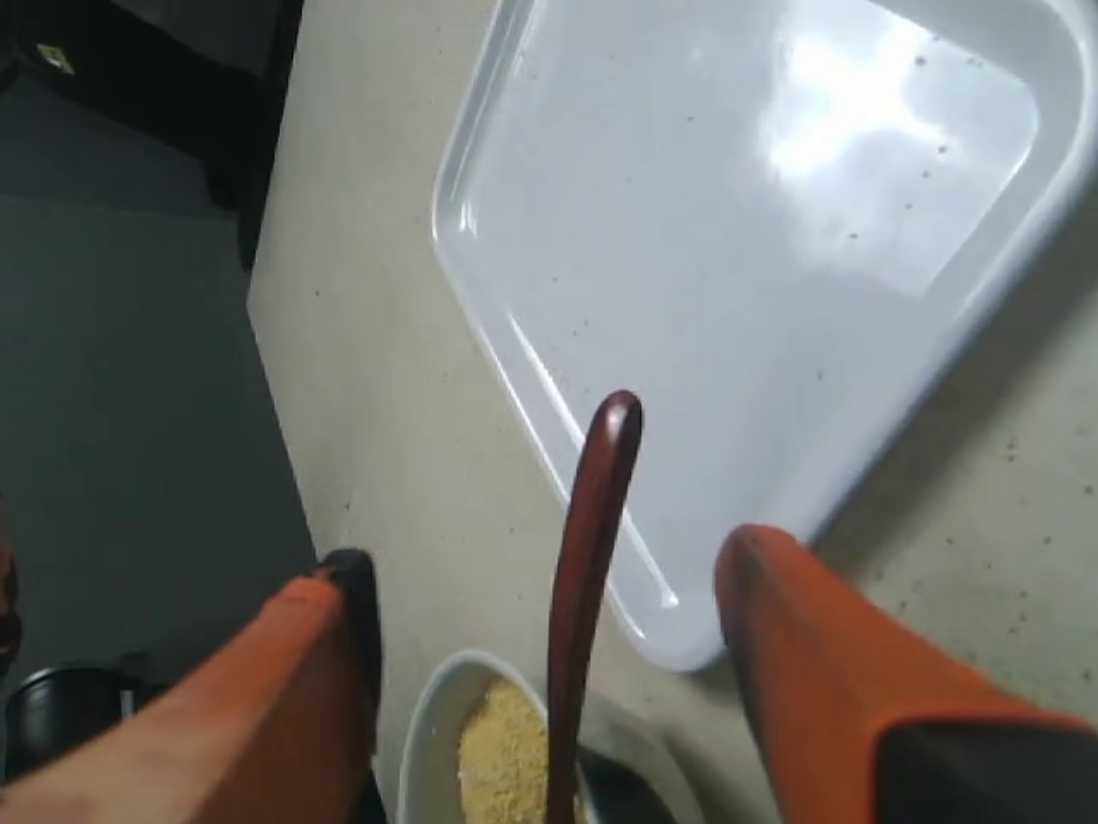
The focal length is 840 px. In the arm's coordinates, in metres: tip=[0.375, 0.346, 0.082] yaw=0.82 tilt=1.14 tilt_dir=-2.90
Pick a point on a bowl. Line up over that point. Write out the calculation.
Bowl: pixel (426, 735)
Going straight down, the gripper lands at: (977, 595)
Offset right in the image ≈ -0.160 m
Offset up in the image ≈ -0.056 m
Image right, in the arm's axes = (cos(yaw), sin(yaw)) = (cos(0.82), sin(0.82)) = (0.682, 0.731)
Image up, in the arm's axes = (-sin(yaw), cos(yaw)) = (-0.731, 0.682)
Move = offset right · image right + offset up · image up = -0.160 · (0.682, 0.731) + (-0.056) · (-0.731, 0.682) = (-0.068, -0.155) m
New position = tip + move = (0.375, 0.346) + (-0.068, -0.155) = (0.307, 0.191) m
Length of the move = √((-0.068)² + (-0.155)²) = 0.169 m
Lined up to begin with (within 0.02 m)? 0.169 ≥ 0.02, so no
